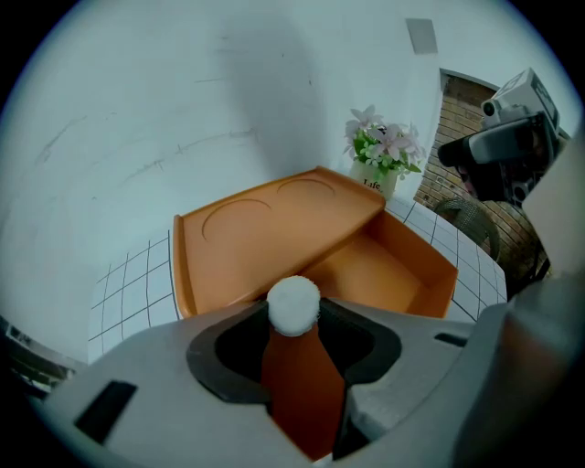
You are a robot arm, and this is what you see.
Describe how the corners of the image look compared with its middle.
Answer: The corners are dark, while the middle is much brighter.
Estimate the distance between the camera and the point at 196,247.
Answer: ~4.5 inches.
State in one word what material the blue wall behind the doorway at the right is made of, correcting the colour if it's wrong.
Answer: Brown
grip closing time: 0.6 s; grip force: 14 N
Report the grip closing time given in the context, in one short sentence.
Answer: The grip closing time is 0.6 s.
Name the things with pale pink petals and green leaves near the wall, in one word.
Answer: Flowers
